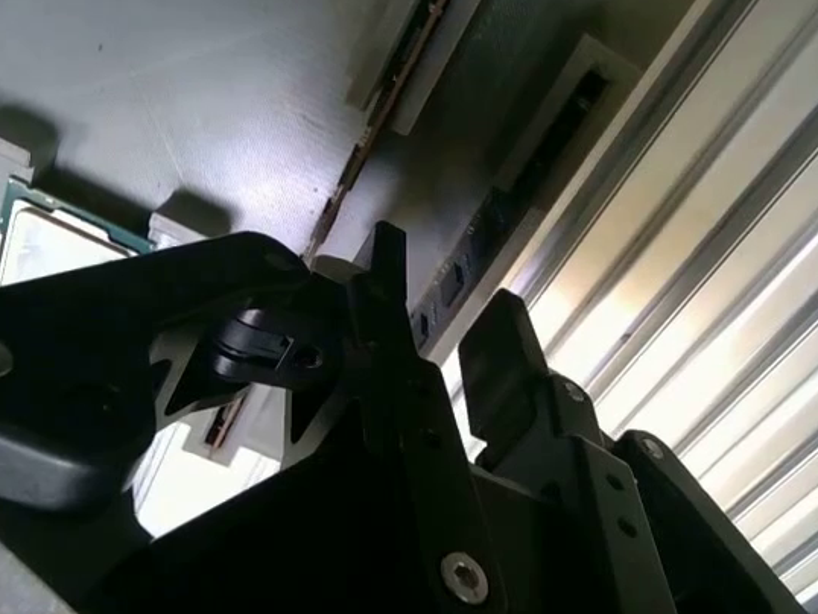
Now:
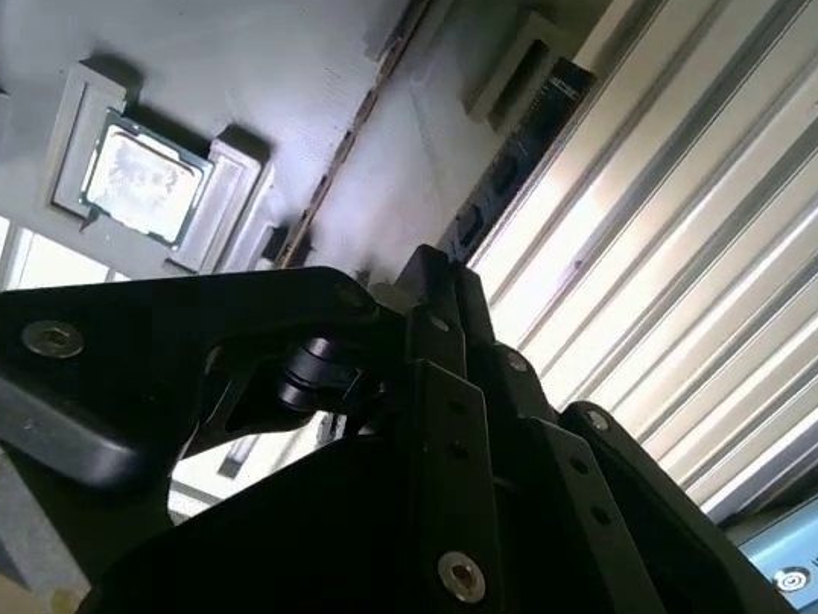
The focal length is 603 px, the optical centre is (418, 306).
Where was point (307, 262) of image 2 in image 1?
hidden
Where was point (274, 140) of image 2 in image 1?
[235, 209]
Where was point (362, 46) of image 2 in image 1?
[344, 87]
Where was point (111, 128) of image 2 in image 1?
[16, 203]
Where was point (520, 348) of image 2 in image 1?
hidden
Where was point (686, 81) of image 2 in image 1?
[781, 116]
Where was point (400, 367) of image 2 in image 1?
on the gripper
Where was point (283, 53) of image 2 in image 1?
[240, 98]
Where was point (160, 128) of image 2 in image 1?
[83, 200]
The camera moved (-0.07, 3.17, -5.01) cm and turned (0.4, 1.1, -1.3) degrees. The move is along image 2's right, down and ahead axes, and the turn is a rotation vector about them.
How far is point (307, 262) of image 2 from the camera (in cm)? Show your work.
Match in image 1: hidden, so can't triangulate
Depth by eye: about 22.8 cm
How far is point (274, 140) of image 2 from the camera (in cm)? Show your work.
Match in image 1: (235, 209)
Lens distortion: small
Without the rotation = (235, 209) rotated by (-0.4, -1.1, 1.3) degrees = (225, 208)
Parallax in y = 208 - 140 = 68 px
Pixels from centre = 208 - 306 = -98 px
Depth = (focal length * move down - pixels from centre * move ahead) / parallax = (603 * 3.17 - (-98) * (-5.01)) / 68 = (1911.51 - 490.98) / 68 = 1420.53 / 68 = 20.9 cm
